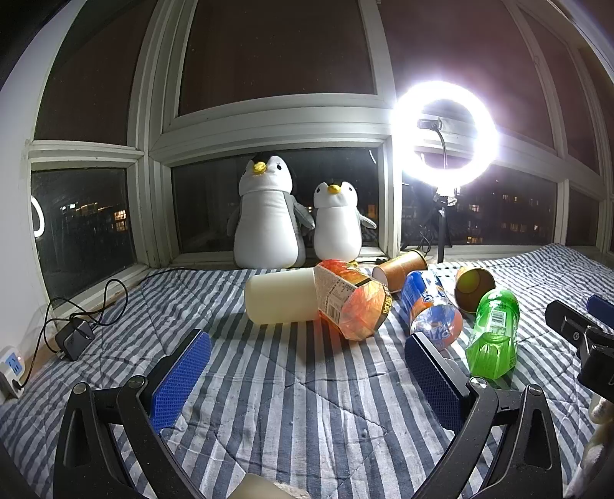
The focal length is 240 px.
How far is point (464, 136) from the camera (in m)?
0.481
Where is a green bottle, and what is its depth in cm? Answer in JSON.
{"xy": [491, 351], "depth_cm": 16.8}
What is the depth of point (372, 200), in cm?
63.3
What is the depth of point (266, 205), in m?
0.514
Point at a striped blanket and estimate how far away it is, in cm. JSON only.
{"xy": [306, 408], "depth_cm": 18.2}
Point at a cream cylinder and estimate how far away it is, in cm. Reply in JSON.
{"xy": [278, 297], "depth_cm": 30.1}
